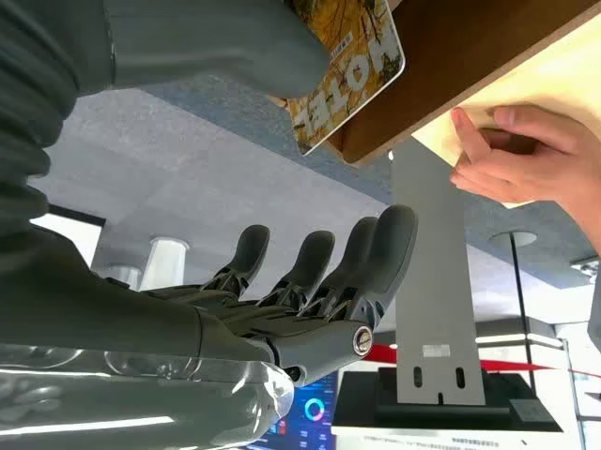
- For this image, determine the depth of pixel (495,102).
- 264 mm.
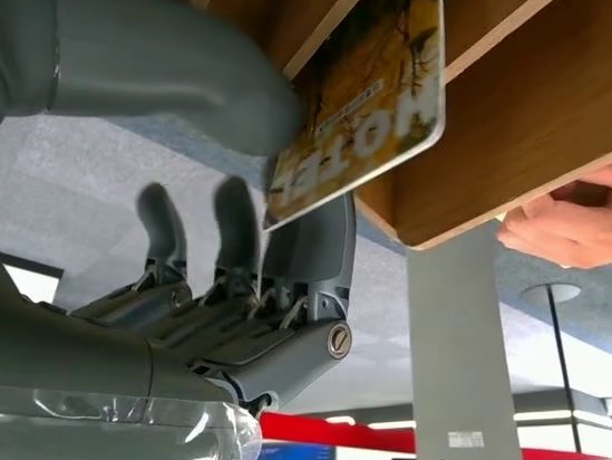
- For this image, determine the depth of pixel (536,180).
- 86 mm.
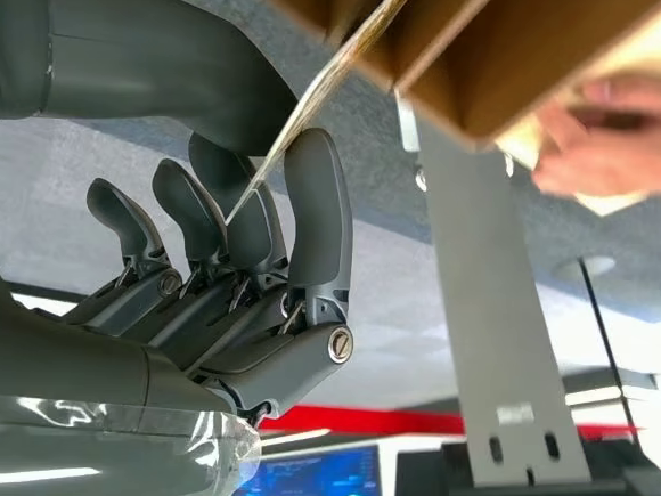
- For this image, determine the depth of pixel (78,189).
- 1511 mm.
